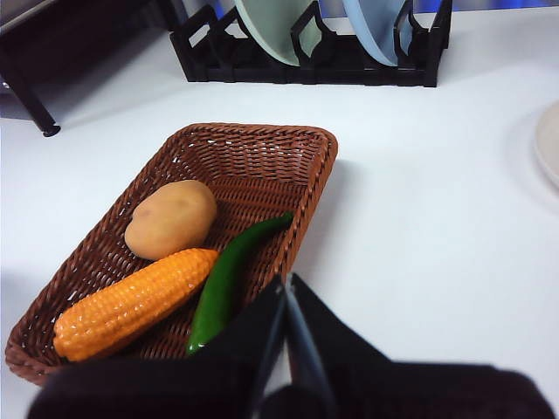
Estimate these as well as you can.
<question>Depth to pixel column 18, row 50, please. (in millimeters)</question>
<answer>The distance between the lens and pixel column 18, row 50 is 586 mm.</answer>
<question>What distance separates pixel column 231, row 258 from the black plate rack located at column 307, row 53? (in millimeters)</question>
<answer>Measured point to point, pixel column 231, row 258 and the black plate rack located at column 307, row 53 are 405 mm apart.</answer>
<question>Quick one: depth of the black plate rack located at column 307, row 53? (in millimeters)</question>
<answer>The z-distance from the camera to the black plate rack located at column 307, row 53 is 612 mm.</answer>
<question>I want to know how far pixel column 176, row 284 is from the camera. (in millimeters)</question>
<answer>The depth of pixel column 176, row 284 is 323 mm.</answer>
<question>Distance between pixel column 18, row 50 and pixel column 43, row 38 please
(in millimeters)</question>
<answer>The distance separating pixel column 18, row 50 and pixel column 43, row 38 is roughly 46 mm.</answer>
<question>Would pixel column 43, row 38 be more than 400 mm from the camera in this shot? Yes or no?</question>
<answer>yes</answer>
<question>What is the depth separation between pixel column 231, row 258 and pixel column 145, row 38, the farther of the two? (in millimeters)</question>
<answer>The offset in depth of pixel column 145, row 38 relative to pixel column 231, row 258 is 545 mm.</answer>
